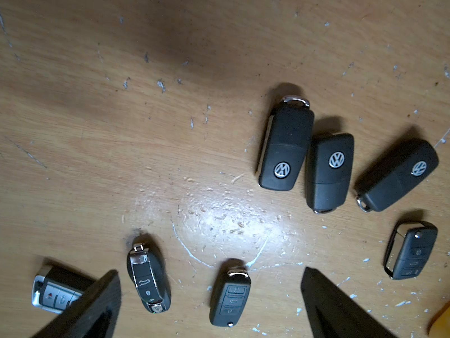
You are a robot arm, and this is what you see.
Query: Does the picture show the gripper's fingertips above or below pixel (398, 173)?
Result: below
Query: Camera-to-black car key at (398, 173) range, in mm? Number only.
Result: 160
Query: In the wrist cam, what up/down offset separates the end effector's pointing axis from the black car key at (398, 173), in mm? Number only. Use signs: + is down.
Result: -15
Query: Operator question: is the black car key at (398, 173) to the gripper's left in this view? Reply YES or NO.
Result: NO
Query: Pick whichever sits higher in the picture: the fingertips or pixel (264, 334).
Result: the fingertips
